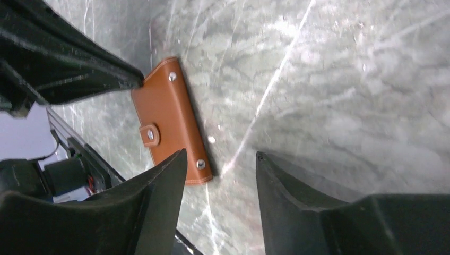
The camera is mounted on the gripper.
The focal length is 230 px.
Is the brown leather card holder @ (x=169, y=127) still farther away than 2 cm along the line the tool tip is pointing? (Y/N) Y
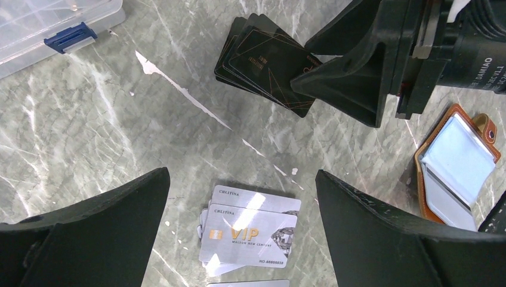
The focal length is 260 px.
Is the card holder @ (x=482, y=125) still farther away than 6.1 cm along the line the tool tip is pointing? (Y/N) Y
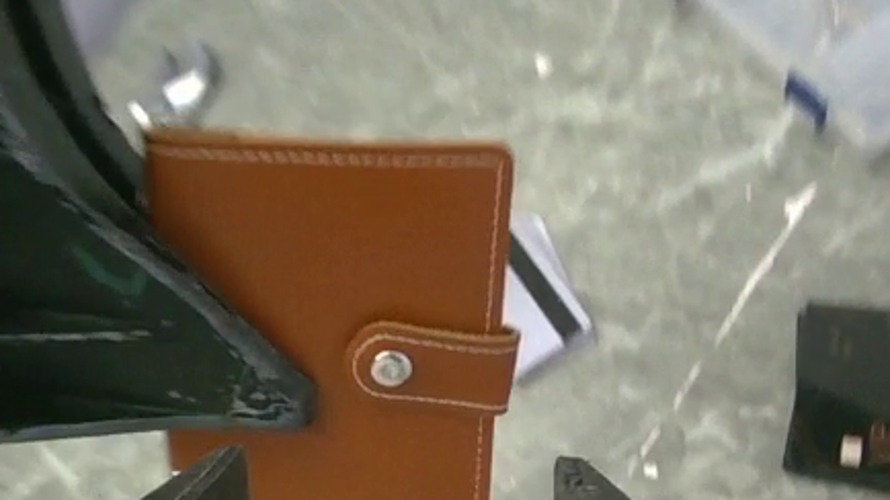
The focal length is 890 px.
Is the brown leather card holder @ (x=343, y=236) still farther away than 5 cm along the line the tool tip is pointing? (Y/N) Y
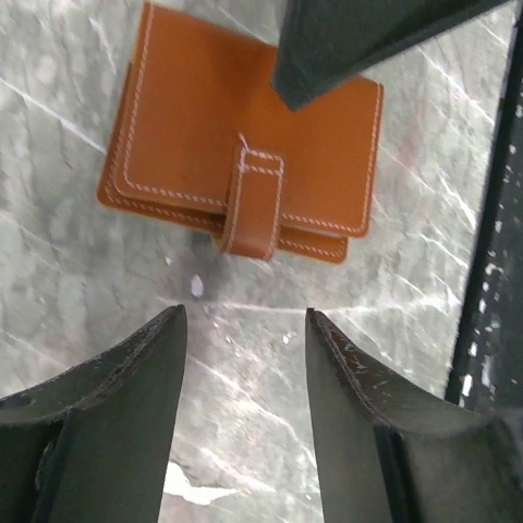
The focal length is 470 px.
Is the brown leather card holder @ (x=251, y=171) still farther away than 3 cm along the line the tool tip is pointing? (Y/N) Y
